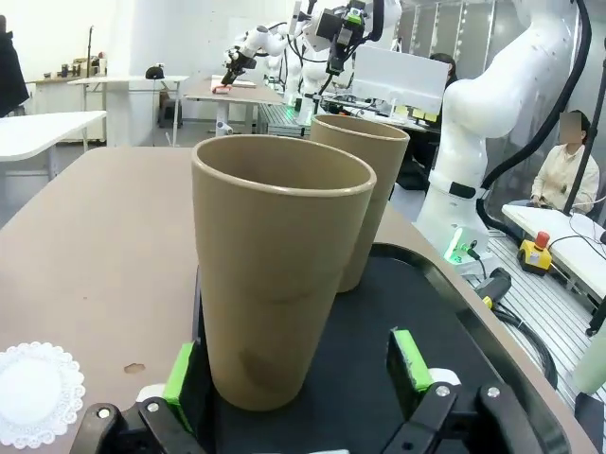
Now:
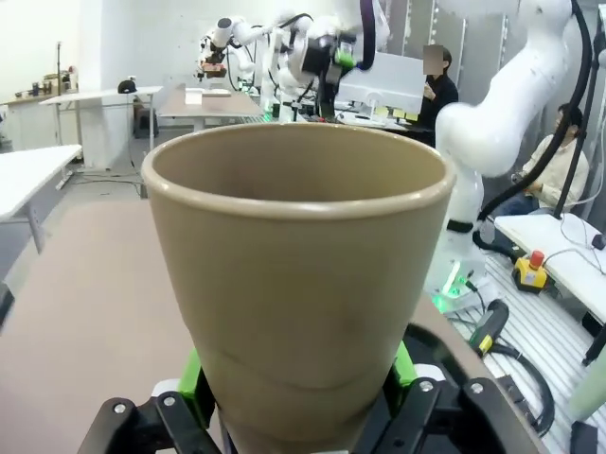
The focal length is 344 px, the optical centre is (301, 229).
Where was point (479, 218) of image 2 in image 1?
[482, 186]
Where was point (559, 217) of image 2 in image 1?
[568, 214]
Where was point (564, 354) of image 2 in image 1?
[567, 330]
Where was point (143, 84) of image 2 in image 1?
[171, 74]
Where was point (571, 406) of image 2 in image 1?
[574, 379]
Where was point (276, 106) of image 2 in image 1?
[299, 100]
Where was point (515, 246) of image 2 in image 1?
[521, 230]
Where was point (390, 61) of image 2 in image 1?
[412, 61]
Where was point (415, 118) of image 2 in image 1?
[433, 119]
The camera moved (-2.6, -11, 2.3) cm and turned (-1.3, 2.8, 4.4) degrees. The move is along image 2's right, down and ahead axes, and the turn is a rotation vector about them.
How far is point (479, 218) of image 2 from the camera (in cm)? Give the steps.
Same point in image 1: (482, 186)
Lens distortion: too large to triangulate
Estimated depth ≈ 65.0 cm
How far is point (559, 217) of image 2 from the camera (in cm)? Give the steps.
Same point in image 1: (568, 214)
Lens distortion: too large to triangulate
Estimated depth ≈ 103.6 cm
